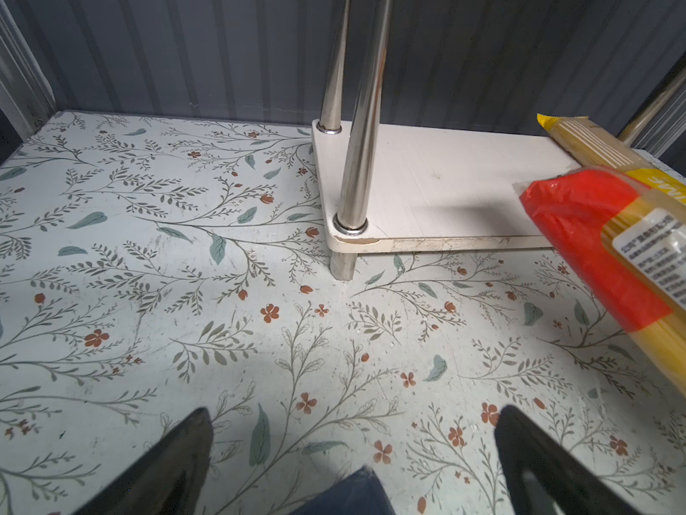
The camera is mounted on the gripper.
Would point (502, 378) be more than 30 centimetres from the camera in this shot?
no
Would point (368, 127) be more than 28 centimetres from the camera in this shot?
no
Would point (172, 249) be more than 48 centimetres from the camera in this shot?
no
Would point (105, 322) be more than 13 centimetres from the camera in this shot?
yes
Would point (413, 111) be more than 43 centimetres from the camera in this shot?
yes
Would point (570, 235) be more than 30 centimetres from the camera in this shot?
no
